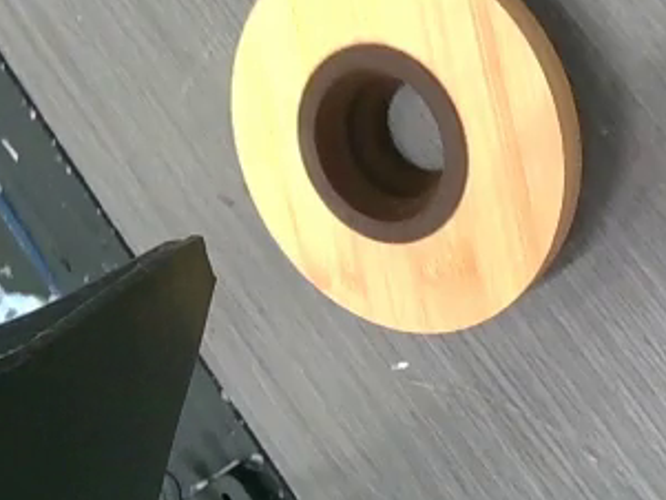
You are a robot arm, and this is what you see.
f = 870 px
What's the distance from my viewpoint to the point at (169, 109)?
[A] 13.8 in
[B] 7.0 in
A
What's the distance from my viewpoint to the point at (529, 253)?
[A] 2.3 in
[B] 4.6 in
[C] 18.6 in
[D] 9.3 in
D
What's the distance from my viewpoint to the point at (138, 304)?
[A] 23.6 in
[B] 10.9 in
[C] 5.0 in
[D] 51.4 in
C
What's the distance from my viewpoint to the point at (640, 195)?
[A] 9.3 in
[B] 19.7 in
A
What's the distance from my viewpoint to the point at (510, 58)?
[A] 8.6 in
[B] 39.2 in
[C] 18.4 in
A
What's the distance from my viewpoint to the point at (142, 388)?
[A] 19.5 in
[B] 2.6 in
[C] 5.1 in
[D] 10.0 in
C
